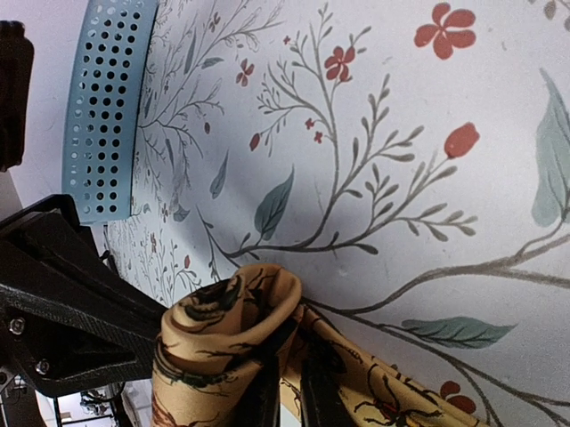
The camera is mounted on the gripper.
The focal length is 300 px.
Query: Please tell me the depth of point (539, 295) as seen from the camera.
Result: About 0.047 metres
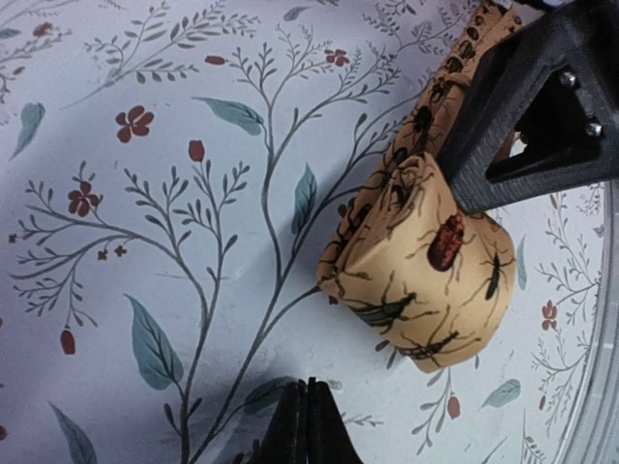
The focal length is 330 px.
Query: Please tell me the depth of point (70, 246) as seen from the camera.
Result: About 0.093 metres
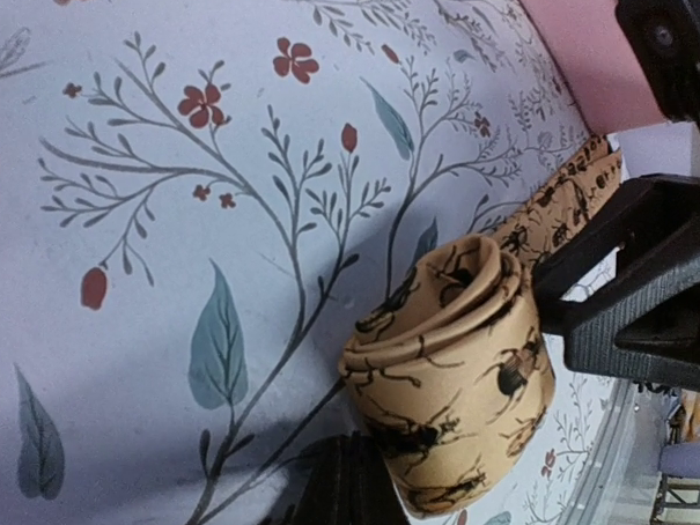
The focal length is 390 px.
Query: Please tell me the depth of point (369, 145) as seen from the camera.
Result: About 0.122 metres
